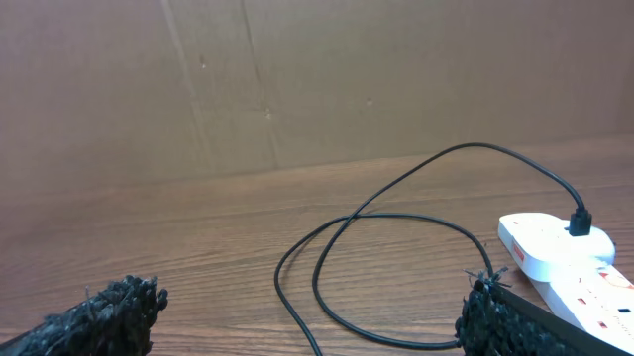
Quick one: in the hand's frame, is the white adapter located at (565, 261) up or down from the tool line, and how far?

down by 0.101 meters

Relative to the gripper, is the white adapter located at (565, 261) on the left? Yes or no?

no

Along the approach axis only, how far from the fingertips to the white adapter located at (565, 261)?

0.139 meters

